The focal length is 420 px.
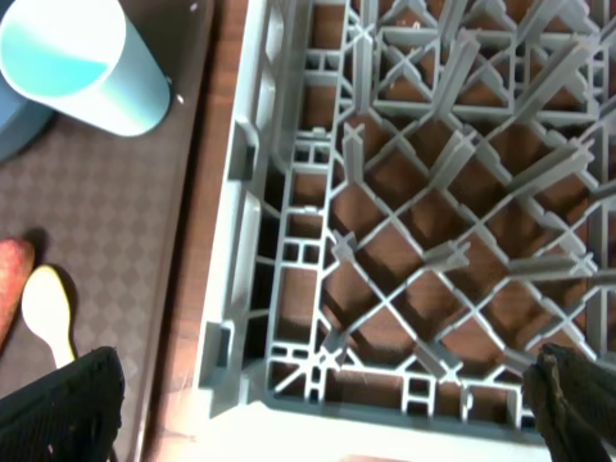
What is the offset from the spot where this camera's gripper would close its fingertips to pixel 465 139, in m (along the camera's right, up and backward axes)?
(0.070, 0.077, -0.096)

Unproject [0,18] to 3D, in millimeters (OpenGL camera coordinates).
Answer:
(-249, 172, -340)

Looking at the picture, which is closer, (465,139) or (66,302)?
(465,139)

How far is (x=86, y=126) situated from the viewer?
12.59 inches

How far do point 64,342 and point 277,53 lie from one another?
24.2 cm

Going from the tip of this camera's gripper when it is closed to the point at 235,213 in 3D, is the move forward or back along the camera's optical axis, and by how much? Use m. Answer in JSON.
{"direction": "forward", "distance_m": 0.103}

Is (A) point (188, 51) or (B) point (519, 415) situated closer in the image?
(B) point (519, 415)

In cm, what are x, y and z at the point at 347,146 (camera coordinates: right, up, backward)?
(2.0, 4.2, -20.7)

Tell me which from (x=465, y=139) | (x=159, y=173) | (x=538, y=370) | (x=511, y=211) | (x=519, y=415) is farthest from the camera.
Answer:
(x=159, y=173)

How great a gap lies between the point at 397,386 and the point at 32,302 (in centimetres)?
25.6

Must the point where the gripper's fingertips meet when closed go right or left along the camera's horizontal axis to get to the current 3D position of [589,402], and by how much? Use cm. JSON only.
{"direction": "right", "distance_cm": 4.9}

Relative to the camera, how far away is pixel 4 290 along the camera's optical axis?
28.5 cm

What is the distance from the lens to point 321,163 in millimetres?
283

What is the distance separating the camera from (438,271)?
10.71 inches

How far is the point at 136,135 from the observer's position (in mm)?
311

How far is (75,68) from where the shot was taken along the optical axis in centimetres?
27.7

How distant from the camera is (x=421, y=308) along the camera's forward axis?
0.28 metres

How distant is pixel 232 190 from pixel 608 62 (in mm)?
268

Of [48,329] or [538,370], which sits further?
[48,329]

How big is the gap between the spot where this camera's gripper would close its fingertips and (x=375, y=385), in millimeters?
190

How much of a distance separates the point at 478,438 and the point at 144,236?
0.825 ft

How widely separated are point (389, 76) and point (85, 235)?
0.24 m

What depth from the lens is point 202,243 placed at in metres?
0.30

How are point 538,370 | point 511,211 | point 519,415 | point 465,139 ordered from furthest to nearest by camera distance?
1. point 511,211
2. point 519,415
3. point 465,139
4. point 538,370

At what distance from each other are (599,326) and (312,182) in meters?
0.20

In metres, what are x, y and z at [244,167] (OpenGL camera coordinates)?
(-0.032, 0.032, -0.211)

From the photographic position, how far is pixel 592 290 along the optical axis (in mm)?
252
